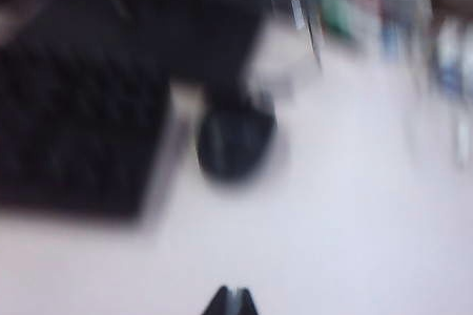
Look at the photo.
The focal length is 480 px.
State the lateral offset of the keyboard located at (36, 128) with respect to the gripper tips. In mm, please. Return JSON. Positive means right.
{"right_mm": -153}

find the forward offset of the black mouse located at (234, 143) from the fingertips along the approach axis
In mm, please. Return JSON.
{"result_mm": 232}

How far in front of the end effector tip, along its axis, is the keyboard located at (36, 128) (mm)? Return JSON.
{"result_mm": 201}

